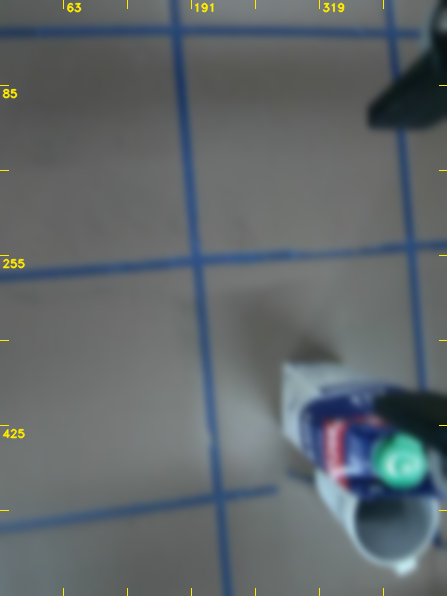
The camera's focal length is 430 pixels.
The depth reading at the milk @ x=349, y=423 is 290 millimetres.
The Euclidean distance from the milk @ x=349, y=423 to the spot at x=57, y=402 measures 282 millimetres.
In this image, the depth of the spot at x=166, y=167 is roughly 441 millimetres.
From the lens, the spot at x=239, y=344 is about 452 millimetres away.
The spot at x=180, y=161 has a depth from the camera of 444 millimetres.
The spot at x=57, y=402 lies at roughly 424 millimetres from the camera.
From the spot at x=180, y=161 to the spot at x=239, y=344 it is 198 millimetres.
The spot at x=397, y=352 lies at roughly 479 millimetres from the camera.
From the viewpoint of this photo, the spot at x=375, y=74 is 477 millimetres away.
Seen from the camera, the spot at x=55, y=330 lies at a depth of 424 millimetres.
